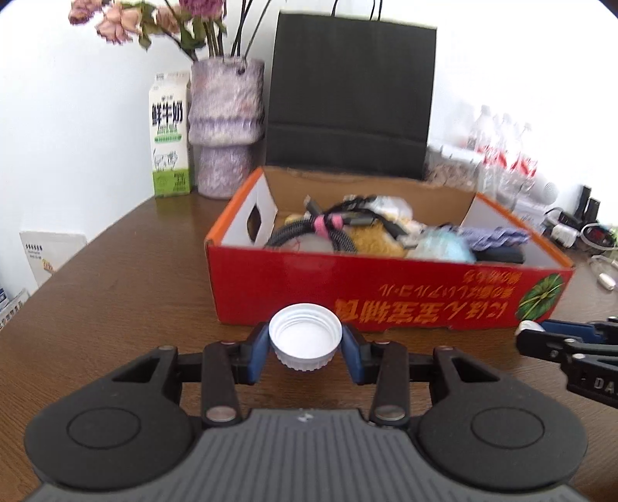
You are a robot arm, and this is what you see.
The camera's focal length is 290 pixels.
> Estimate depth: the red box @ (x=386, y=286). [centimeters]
about 18.9 cm
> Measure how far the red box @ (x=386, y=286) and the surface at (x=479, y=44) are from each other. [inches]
about 22.7 in
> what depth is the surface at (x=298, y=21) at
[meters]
about 0.331 m
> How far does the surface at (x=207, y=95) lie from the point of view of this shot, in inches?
about 14.7 in
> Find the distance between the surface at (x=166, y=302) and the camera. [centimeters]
about 23.0 cm
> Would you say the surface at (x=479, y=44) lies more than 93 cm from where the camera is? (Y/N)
N
